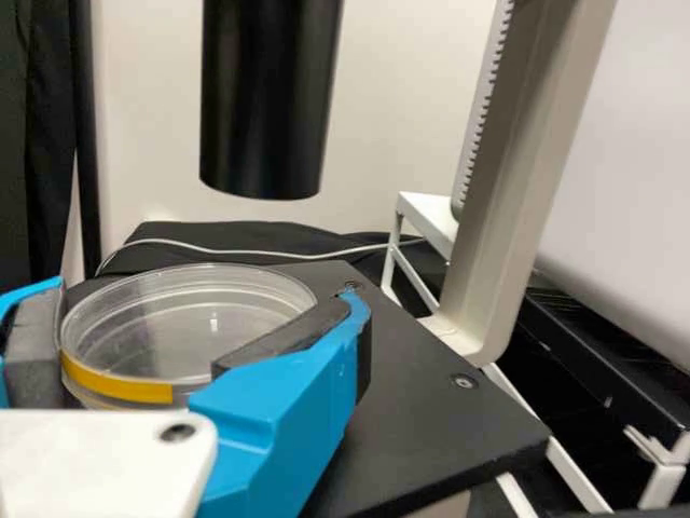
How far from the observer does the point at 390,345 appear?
0.237 metres

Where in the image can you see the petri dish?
[199, 313]

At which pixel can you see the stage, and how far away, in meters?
(431, 433), 0.188 meters

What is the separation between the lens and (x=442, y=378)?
0.220 meters

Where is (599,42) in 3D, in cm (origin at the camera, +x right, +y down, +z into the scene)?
(11.5, -9.5, 21.7)

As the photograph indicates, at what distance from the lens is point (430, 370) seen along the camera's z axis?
0.734 feet

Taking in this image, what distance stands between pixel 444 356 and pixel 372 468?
0.271 ft

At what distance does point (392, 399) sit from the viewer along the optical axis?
0.661 ft

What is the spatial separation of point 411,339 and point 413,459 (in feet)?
0.252

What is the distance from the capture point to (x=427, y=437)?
18.5 centimetres

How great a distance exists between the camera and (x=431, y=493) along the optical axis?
0.548 feet

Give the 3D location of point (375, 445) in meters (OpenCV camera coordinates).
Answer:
(0.013, 0.069, 0.178)

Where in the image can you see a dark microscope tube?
(264,97)

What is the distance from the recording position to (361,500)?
0.511 feet

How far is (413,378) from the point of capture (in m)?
0.217
